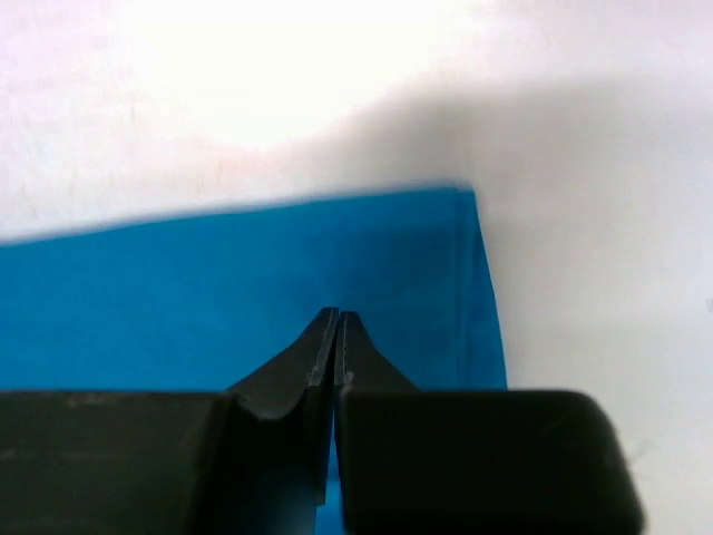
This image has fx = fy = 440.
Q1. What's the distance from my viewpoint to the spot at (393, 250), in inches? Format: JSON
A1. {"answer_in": 6.2}

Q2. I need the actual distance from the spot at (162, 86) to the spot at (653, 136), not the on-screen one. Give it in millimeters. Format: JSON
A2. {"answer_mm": 162}

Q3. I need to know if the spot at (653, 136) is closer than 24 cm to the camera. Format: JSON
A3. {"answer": true}

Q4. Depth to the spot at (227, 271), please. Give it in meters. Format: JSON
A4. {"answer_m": 0.169}

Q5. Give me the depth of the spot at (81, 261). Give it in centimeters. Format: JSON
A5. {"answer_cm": 17.5}

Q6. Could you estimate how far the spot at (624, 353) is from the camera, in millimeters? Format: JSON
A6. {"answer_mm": 167}

